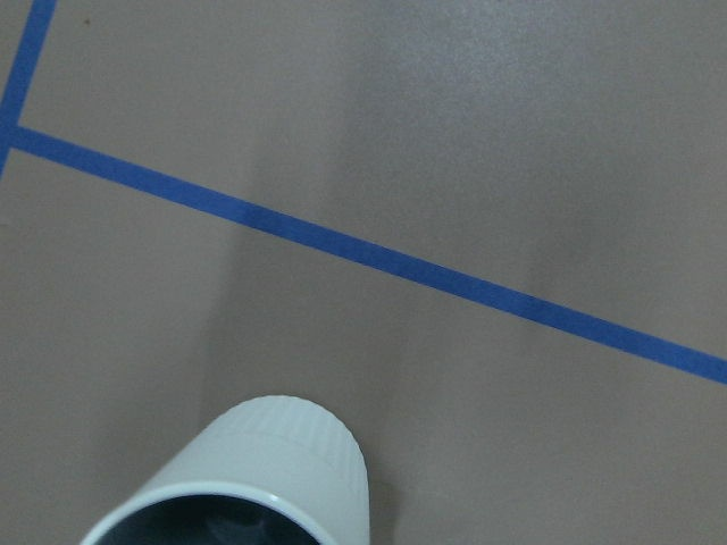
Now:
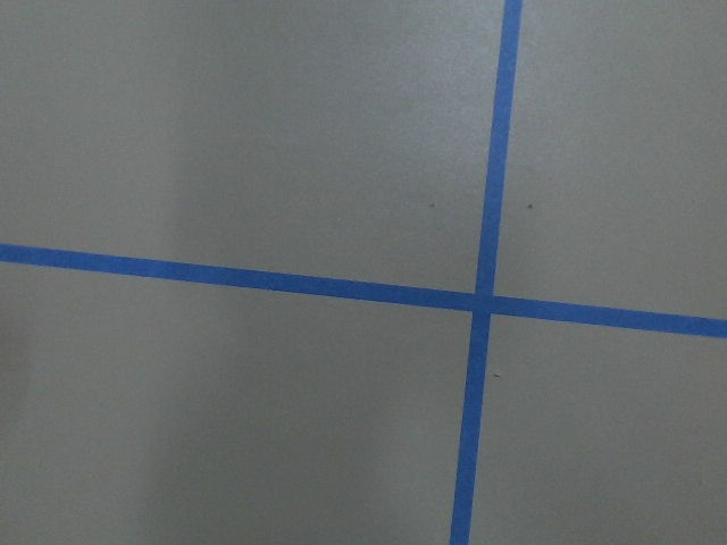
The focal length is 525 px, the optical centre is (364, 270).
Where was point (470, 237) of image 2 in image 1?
[5, 46]
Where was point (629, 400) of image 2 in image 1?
[154, 290]
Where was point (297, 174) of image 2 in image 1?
out of view
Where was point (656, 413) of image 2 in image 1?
[182, 313]
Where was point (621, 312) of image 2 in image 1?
[169, 181]
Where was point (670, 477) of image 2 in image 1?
[182, 392]
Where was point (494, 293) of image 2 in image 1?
[19, 123]
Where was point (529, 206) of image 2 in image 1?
[87, 20]
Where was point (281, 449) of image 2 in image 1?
out of view
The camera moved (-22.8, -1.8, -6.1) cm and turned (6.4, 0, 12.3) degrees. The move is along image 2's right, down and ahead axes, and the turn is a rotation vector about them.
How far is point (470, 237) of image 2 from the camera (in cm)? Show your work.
Same point in image 1: (5, 46)
Lens distortion: small
With the camera's turn undone = (5, 46) rotated by (-6.4, 0, -12.3) degrees = (-16, 190)
Shift in x = -16 - 470 = -486 px
Pixels from centre = -16 - 364 = -380 px
Depth = (focal length * move right - pixels from centre * move ahead) / shift = (525 * (-22.8) - (-380) * (-6.1)) / (-486) = (-11970 - 2318) / (-486) = -14288 / (-486) = 29.4 cm
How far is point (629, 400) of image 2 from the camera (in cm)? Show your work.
Same point in image 1: (154, 290)
Lens distortion: small
With the camera's turn undone = (154, 290) rotated by (-6.4, 0, -12.3) degrees = (166, 394)
Shift in x = 166 - 629 = -463 px
Pixels from centre = 166 - 364 = -198 px
Depth = (focal length * move right - pixels from centre * move ahead) / shift = (525 * (-22.8) - (-198) * (-6.1)) / (-463) = (-11970 - 1207.8) / (-463) = -13177.8 / (-463) = 28.5 cm
